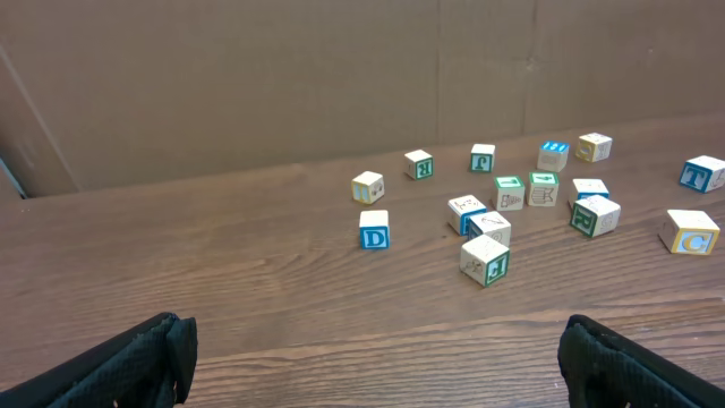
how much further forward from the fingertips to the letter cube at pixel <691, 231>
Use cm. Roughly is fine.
21
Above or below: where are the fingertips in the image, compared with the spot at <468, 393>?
above
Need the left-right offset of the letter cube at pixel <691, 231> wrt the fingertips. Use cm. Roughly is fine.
right by 29
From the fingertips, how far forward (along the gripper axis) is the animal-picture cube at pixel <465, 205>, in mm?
284
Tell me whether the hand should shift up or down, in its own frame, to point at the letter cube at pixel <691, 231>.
down
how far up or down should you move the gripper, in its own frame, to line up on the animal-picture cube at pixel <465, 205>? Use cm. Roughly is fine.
down by 10
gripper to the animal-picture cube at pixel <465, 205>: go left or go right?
right
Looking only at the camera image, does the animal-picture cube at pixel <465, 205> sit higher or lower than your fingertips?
higher
